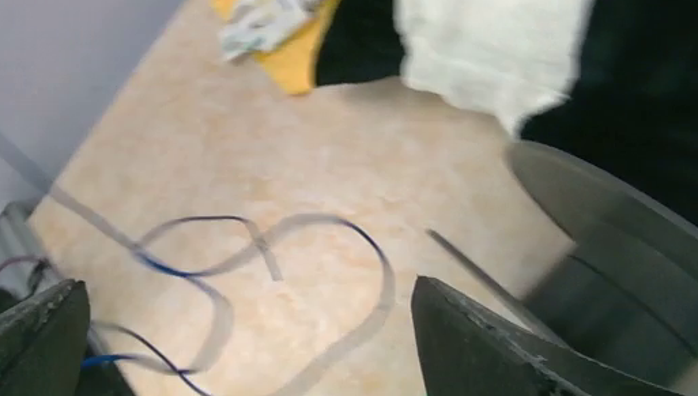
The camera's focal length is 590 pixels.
Give the depth of pixel <109, 0> relative to the camera. Answer in a sentence. Pixel <109, 0> appears at a camera distance of 0.780 m.
Say the depth of pixel <597, 36>. Answer in a sentence. Pixel <597, 36> has a depth from the camera of 0.345 m.
Need the closer of pixel <11, 343> and pixel <514, 291> to the camera. Answer in a sentence. Measured from the camera, the closer of pixel <11, 343> and pixel <514, 291> is pixel <11, 343>.
Would you say pixel <438, 351> sits under 0.2 m away from the camera? Yes.
What's the range from the camera to pixel <561, 285>? Answer in a sentence. Pixel <561, 285> is at a depth of 0.318 m.
From the camera, how far is pixel <693, 343>? Answer in a sentence. The estimated depth of pixel <693, 343> from the camera is 0.294 m.
